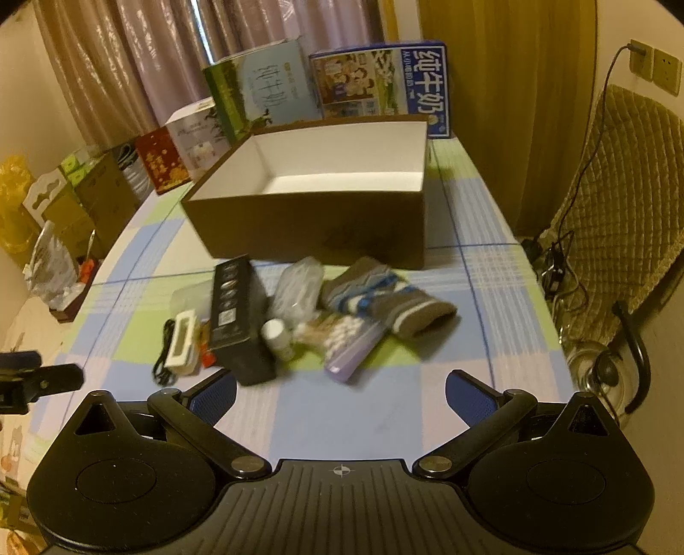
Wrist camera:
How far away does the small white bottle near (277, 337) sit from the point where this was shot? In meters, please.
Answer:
It's about 0.318 meters away.
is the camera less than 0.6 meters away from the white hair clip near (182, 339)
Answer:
Yes
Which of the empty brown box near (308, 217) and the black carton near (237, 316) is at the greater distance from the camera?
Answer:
The empty brown box, by depth.
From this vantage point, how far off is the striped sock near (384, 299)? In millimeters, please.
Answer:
It's about 318 millimeters away.
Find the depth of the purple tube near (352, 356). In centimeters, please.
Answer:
Approximately 29.9 centimeters.
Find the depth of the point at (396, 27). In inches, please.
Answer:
Around 28.7 inches.
